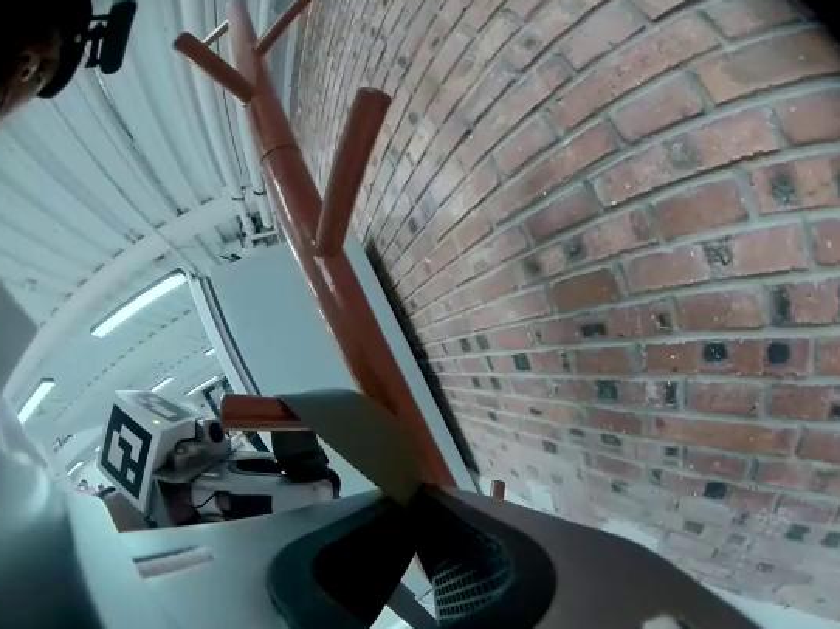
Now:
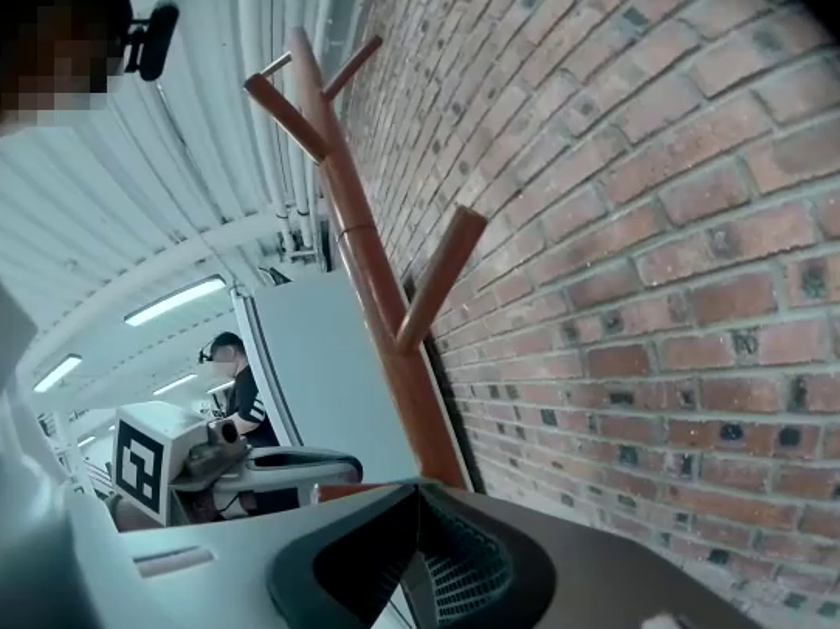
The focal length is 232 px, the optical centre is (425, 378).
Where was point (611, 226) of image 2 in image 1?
[563, 151]
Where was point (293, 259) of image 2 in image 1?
[255, 242]
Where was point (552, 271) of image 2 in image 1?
[508, 207]
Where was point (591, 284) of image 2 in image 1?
[549, 212]
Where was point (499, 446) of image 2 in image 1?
[477, 402]
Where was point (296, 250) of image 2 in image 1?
[257, 232]
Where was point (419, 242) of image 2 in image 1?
[376, 201]
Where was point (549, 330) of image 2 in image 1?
[512, 269]
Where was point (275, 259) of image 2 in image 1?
[235, 245]
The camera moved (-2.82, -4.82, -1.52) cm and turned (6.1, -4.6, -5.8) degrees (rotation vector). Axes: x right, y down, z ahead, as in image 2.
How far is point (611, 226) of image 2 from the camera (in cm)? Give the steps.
In image 1: (563, 151)
Lens distortion: too large to triangulate
Estimated depth ≈ 23.6 cm
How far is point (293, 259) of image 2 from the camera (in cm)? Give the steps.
In image 1: (255, 242)
Lens distortion: too large to triangulate
Estimated depth ≈ 216.1 cm
